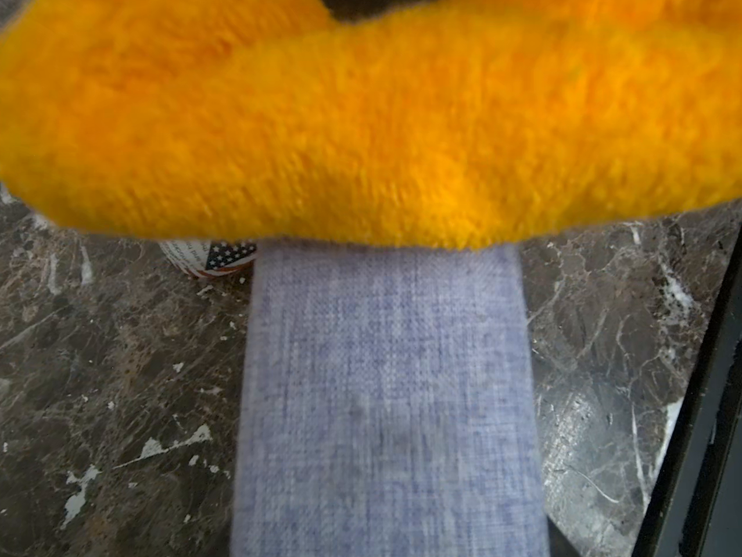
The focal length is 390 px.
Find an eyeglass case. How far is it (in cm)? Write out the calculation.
Location: (388, 443)
Edges: (237, 450), (538, 450)
Size in the image = 538 − 237 = 301 px
True size ≈ 5.6 cm
Distance from the camera = focal length × true size / size in the image = 390 × 5.6 / 301 = 7.3 cm
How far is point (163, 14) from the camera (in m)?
0.062
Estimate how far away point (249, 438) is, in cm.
7.4
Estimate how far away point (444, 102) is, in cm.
5.9
